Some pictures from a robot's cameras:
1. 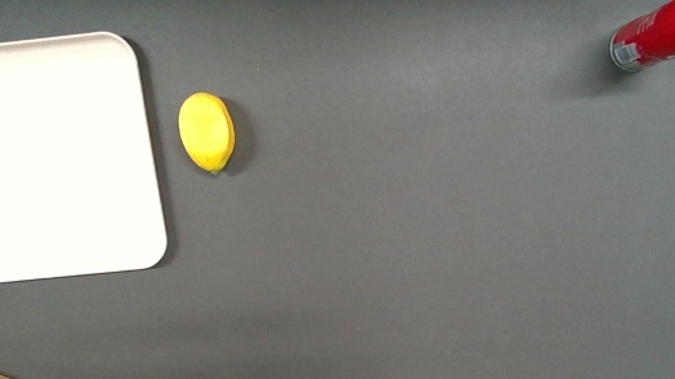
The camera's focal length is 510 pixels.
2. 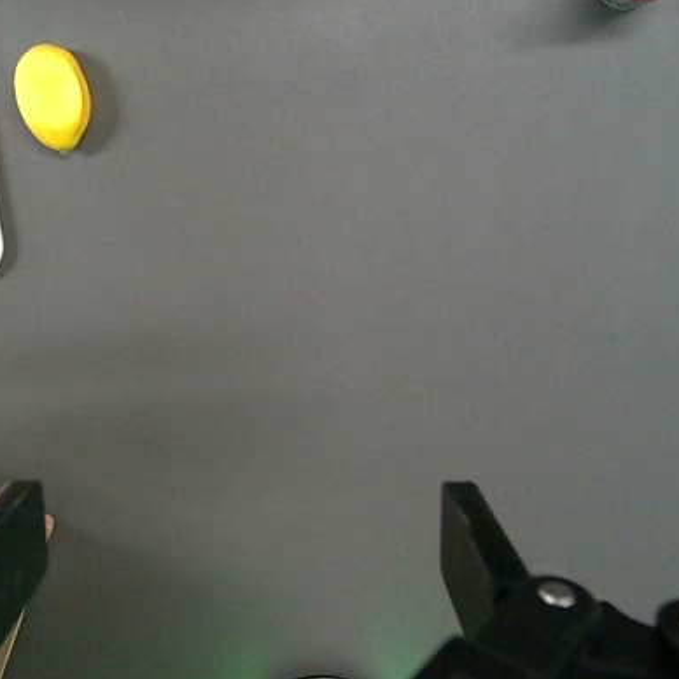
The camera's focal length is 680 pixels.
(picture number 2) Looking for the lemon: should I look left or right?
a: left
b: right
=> a
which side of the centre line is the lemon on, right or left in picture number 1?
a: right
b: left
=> b
